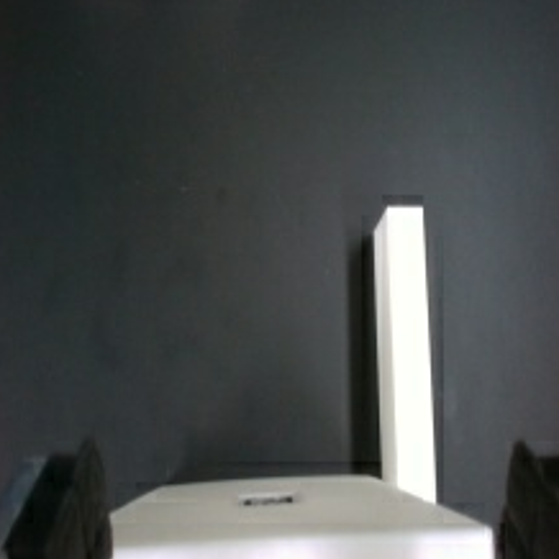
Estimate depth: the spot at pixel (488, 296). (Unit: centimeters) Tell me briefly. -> Measured from the camera, the spot at pixel (488, 296) is 25.9 centimeters away.
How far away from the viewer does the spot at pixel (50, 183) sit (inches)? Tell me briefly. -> The camera is separated from the spot at pixel (50, 183) by 10.1 inches.
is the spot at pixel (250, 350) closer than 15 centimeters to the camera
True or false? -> False
